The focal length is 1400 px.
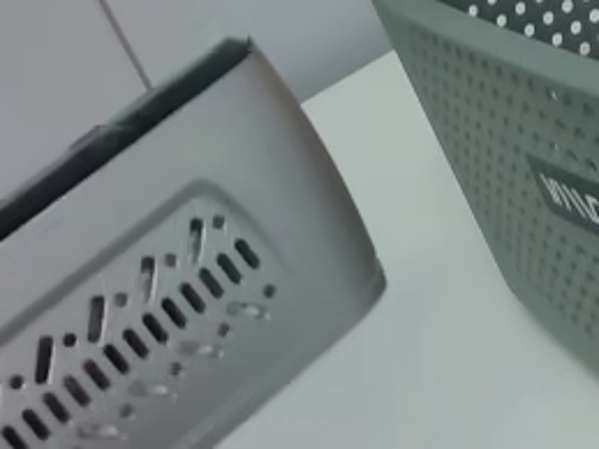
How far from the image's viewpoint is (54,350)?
8.15 inches

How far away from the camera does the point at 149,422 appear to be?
214 mm

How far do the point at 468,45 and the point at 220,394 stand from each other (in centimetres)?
20.6

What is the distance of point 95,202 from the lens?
205 mm

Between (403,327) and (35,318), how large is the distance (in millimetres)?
394

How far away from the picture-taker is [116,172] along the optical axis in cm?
20.5

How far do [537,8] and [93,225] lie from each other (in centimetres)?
39.7

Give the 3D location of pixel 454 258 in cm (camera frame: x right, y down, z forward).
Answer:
(6.9, 1.5, 61.8)

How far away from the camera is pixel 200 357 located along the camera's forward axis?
8.47 inches

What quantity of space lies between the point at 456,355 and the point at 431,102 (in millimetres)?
112

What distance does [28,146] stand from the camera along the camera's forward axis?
2.771 ft

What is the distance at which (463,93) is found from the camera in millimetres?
448

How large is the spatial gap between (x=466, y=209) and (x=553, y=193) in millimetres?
226

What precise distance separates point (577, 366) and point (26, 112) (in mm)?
434

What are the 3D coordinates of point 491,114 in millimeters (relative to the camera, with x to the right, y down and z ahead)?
(60, -34, 434)

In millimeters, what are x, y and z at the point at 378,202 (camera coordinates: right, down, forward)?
(39, -11, 699)

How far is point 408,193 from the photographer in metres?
0.689

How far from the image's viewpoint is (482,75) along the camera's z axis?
16.57 inches
